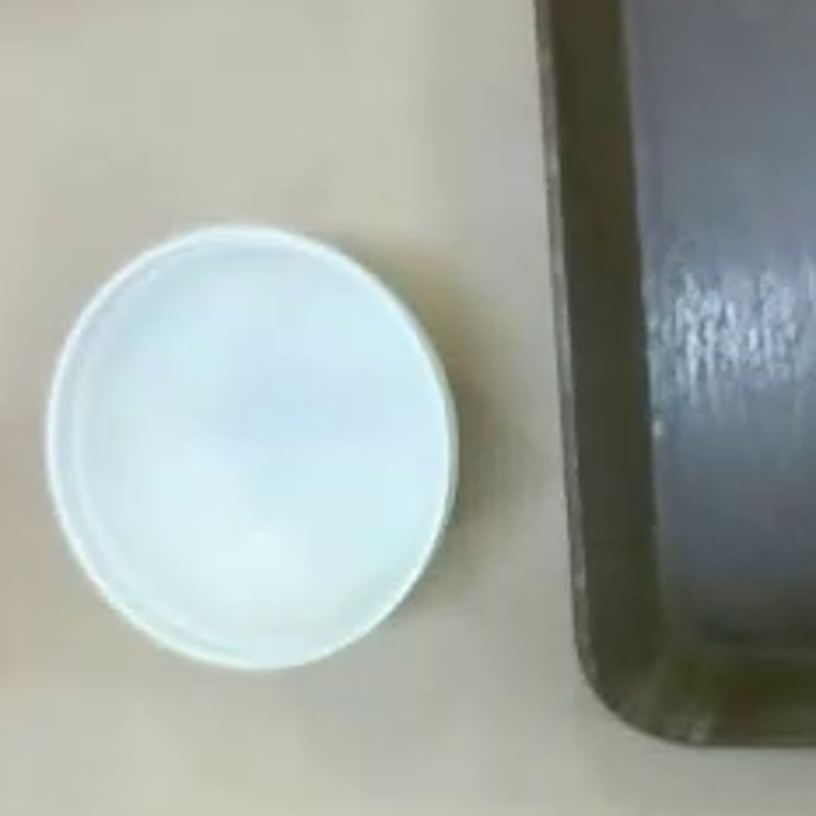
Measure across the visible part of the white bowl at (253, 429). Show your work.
Actual span ≈ 11.4 cm
Edge pixels: (250, 229), (250, 667)
Apparent span = 667 - 229 = 438 px
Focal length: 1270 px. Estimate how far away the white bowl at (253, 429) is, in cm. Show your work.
Distance = focal length * actual span / apparent span = 1270 * 11.4 / 438 = 33.1 cm
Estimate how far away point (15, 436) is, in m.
0.38
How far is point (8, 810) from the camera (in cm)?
40.8
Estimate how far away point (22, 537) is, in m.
0.39
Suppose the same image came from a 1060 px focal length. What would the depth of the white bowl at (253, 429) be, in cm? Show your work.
Distance = focal length * actual span / apparent span = 1060 * 11.4 / 438 = 27.6 cm
